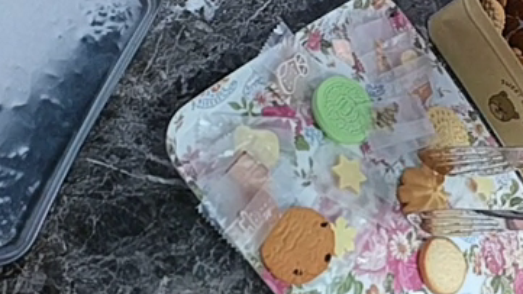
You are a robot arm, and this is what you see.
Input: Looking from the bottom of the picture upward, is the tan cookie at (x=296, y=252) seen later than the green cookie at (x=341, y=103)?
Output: no
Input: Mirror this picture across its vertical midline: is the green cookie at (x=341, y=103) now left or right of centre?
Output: left
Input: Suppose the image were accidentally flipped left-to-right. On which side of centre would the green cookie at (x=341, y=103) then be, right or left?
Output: left
